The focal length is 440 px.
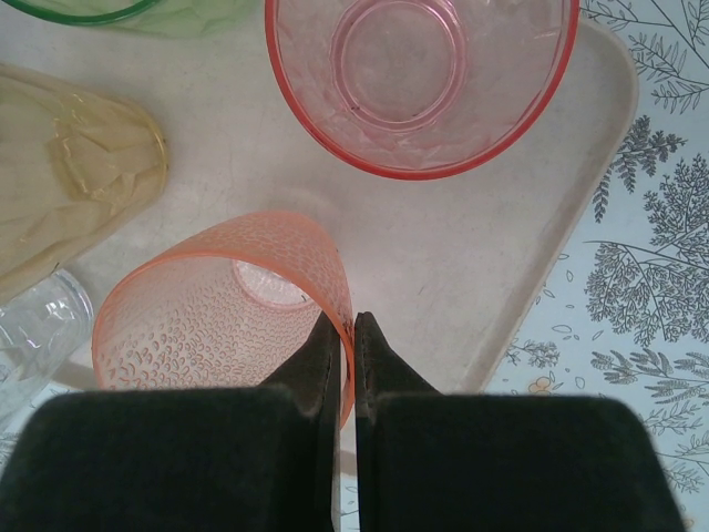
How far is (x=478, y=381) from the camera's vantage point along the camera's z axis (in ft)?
0.82

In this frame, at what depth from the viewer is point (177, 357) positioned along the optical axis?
15.1 centimetres

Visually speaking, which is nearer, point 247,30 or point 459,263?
point 247,30

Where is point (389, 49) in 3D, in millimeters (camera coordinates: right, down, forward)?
(15, -99, 199)

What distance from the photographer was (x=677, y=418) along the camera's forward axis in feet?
0.87

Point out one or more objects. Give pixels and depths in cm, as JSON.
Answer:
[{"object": "salmon-pink tumbler", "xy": [211, 316], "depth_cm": 17.4}, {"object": "pale pink tray", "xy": [532, 211], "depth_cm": 22.2}]

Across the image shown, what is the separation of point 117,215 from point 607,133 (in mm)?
223

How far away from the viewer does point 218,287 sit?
0.18 meters

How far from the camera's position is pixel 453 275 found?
233 mm

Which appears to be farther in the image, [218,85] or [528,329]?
[528,329]

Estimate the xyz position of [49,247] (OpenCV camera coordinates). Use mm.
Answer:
(-92, -5, 128)

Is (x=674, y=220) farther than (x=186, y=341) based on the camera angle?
Yes

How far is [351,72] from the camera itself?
203mm

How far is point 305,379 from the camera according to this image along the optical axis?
86 millimetres

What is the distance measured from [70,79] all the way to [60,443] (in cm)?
23.0

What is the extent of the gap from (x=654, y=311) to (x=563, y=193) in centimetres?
9.2

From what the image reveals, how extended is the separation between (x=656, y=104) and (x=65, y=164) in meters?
0.25

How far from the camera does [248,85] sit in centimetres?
20.5
